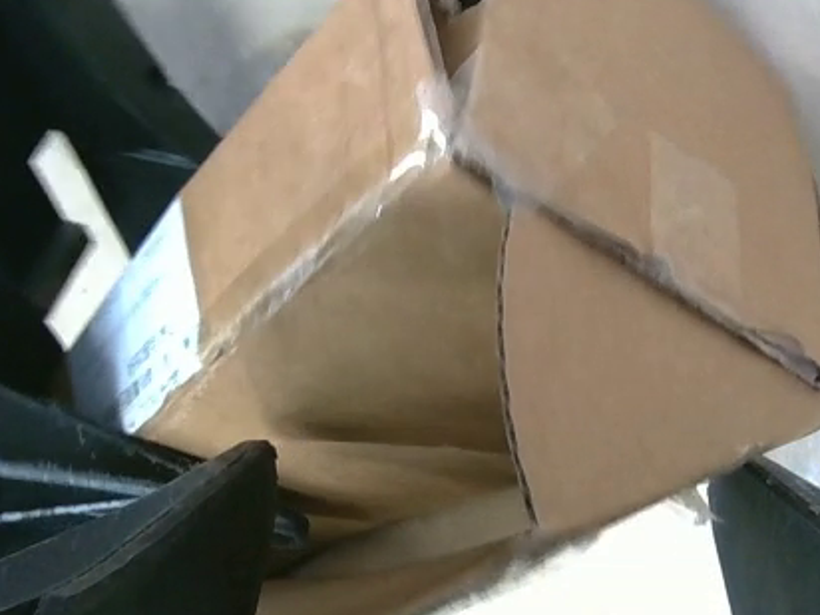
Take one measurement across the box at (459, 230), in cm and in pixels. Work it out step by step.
Physical size ~ 15.3 cm
Edge pixels: (83, 407), (777, 81)
Apparent size = sqrt((777 - 83)**2 + (407 - 81)**2) = 767 px
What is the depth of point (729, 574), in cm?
13.6
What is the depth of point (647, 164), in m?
0.110
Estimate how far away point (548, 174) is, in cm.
9.8
